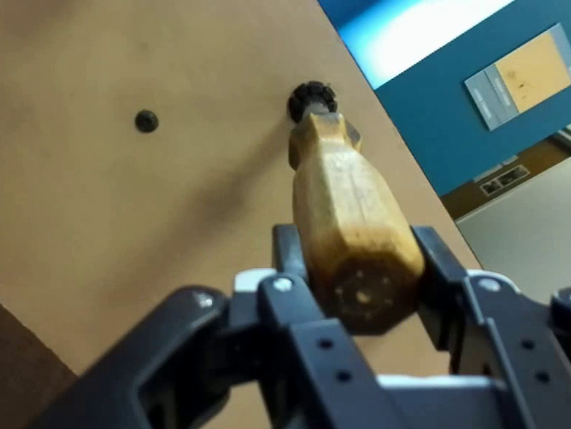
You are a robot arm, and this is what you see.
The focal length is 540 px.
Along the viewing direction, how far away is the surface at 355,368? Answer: Around 0.092 m.
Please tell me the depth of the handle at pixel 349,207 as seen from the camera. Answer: Around 0.153 m.
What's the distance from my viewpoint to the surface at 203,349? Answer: 0.110 m from the camera.
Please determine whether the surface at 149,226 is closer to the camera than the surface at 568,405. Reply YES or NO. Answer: NO
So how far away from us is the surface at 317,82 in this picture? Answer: Close to 0.304 m.
